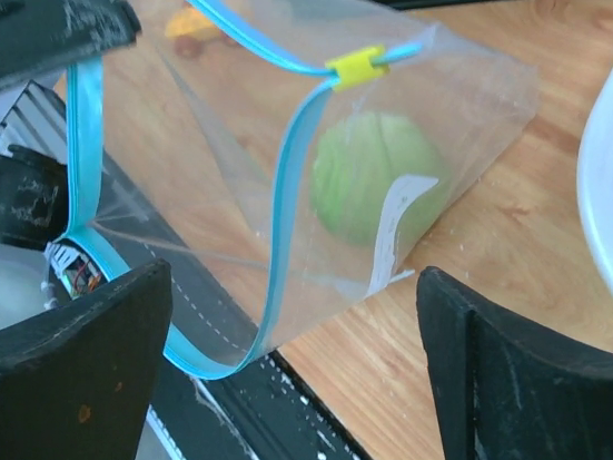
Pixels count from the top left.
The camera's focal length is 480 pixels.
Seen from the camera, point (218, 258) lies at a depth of 45 cm.
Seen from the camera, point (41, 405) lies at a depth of 8 cm.
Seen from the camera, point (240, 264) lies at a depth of 44 cm.
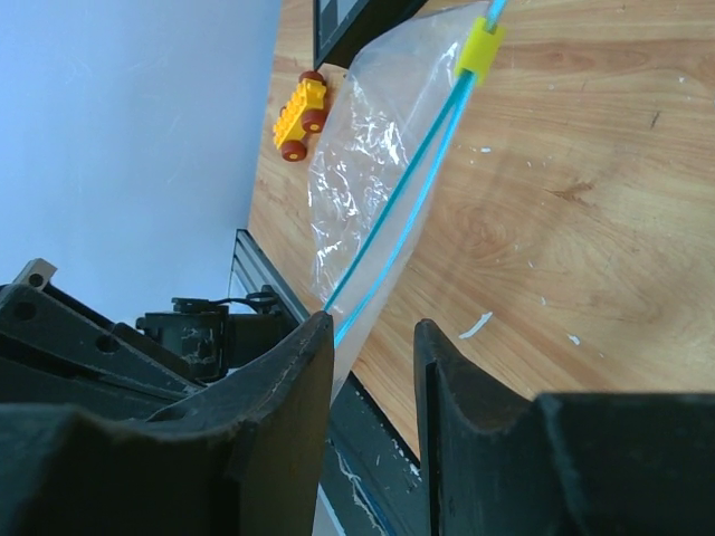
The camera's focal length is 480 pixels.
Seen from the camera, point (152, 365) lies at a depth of 21 cm.
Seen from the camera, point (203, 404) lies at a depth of 8 cm.
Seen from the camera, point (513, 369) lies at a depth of 26 cm.
